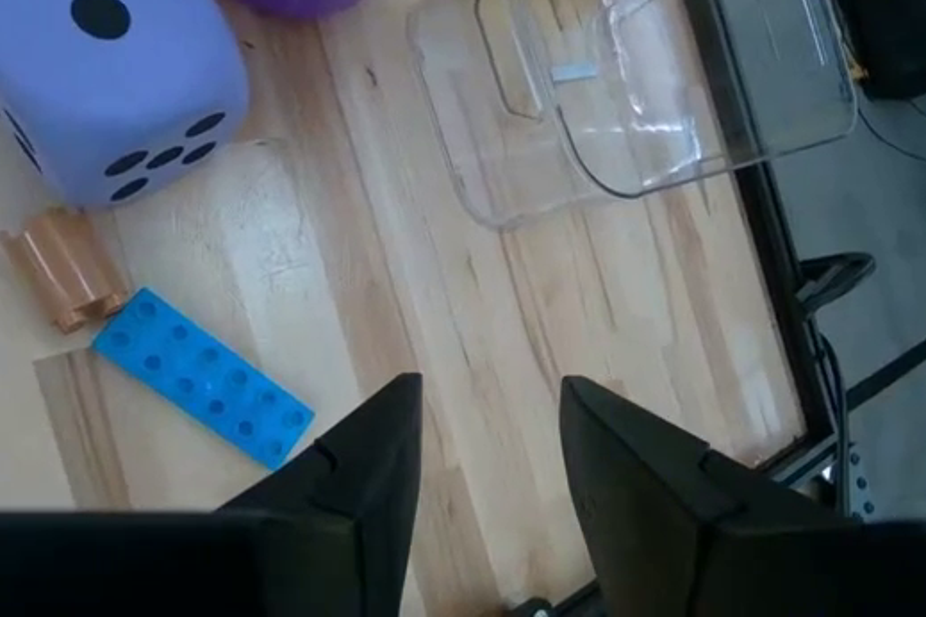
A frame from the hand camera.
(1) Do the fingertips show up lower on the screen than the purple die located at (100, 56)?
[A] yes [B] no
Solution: A
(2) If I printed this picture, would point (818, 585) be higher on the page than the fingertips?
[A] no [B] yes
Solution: A
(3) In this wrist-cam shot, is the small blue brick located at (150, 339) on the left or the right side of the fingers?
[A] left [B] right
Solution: A
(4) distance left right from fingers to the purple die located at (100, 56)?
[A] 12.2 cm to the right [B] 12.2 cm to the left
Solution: B
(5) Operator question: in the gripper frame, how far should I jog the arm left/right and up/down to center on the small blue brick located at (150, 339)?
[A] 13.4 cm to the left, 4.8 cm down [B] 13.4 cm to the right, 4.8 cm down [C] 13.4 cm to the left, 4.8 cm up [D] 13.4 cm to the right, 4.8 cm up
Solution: A
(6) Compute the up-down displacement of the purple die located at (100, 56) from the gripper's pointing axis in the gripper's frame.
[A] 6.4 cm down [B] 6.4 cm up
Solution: B
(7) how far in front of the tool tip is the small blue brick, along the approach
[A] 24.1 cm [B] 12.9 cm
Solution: B
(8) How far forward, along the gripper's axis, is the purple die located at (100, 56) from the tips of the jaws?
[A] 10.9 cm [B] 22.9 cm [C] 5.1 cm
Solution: A
